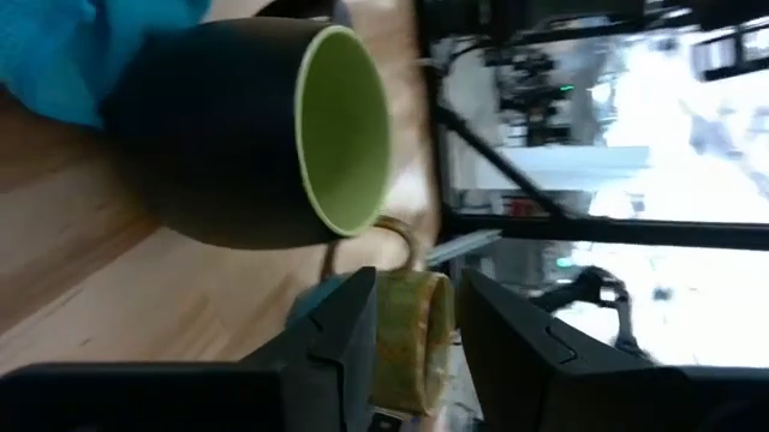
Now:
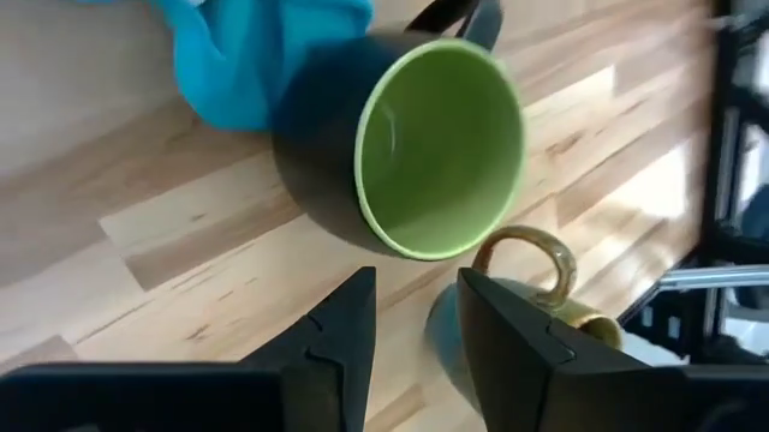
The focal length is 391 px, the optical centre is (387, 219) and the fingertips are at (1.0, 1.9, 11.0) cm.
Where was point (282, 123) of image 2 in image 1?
[126, 114]
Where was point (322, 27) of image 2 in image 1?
[162, 9]
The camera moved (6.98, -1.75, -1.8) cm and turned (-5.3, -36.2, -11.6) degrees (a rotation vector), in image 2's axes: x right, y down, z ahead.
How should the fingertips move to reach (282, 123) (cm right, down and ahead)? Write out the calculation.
In image 1: (126, 114)
Lens distortion: small
Without the rotation = (126, 114) rotated by (5.3, 36.2, 11.6) degrees = (425, 73)
Disparity in x = 425 − 282 = 143 px
Pixels from centre = 425 − 387 = 38 px
Depth = (focal length × move right − pixels from centre × move ahead) / disparity = (391 × 6.98 − 38 × (-1.8)) / 143 = (2729.18 − (-68.4)) / 143 = 2797.58 / 143 = 19.6 cm
Right of the camera = (x − centre x) × depth / focal length = (282 − 387) × 19.6 / 391 = -5.3 cm
Down from the camera = (y − centre y) × depth / focal length = (123 − 219) × 19.6 / 391 = -4.8 cm
Offset = (right, down, depth) − fingertips = (-5.3, -4.8, 19.6) − (1.0, 1.9, 11.0) = (-6.3, -6.7, 8.6) cm
Between the fingers? no
